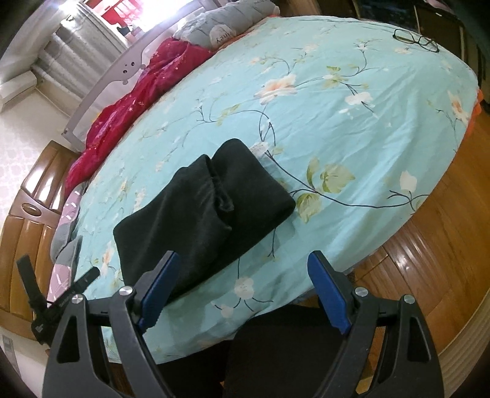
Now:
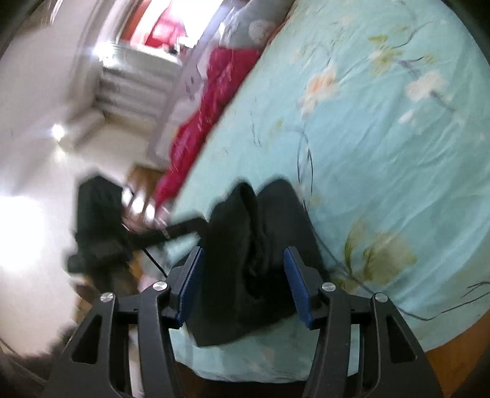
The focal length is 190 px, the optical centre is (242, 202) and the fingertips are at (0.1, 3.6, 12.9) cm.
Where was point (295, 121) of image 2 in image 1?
[253, 105]
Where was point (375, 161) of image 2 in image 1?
[322, 129]
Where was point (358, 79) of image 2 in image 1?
[312, 88]
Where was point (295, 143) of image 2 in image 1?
[255, 118]
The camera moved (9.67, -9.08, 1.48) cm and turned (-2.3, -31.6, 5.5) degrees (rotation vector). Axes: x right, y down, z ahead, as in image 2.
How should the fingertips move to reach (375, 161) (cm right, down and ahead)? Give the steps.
In image 1: (322, 129)
Lens distortion: noticeable, but triangulation still works here
Corrected for the turn = (322, 129) rotated by (2.3, 31.6, -5.5) degrees = (497, 56)
Shift in x = 497 - 375 = 122 px
Pixels from centre = 497 - 242 = 255 px
Depth = (focal length · move right - pixels from centre · move ahead) / shift = (190 · 9.67 - 255 · 1.48) / 122 = (1837.3 - 377.4) / 122 = 1459.9 / 122 = 12.0 cm
Right of the camera ≈ 10.5 cm
Down from the camera ≈ -3.2 cm
Offset = (right, down, depth) - fingertips = (10.5, -3.2, 12.0) - (0.1, 3.6, 12.9) = (10.4, -6.8, -0.9) cm
Would the fingertips close on that exact spot? no
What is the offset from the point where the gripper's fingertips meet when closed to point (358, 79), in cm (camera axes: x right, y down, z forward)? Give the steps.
In image 1: (312, 88)
Lens distortion: too large to triangulate
Estimated depth ≈ 15.6 cm
Right of the camera ≈ 13.7 cm
Down from the camera ≈ -14.5 cm
Offset = (right, down, depth) - fingertips = (13.7, -14.5, 15.6) - (0.1, 3.6, 12.9) = (13.6, -18.1, 2.7) cm
Would the fingertips close on that exact spot? no
